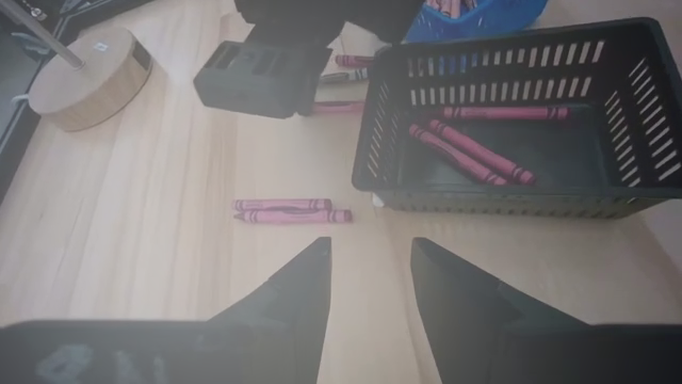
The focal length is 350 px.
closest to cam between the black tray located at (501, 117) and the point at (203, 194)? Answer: The black tray located at (501, 117).
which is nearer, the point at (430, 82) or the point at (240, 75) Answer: The point at (240, 75).
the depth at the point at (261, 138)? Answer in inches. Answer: 11.9 in.
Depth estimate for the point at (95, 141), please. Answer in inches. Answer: 14.6 in.
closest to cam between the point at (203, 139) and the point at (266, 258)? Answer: The point at (266, 258).
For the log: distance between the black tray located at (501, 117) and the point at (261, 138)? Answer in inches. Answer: 7.6 in.
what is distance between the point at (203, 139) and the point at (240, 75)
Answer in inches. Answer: 6.8 in.
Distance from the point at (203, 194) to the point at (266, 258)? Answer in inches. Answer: 3.6 in.
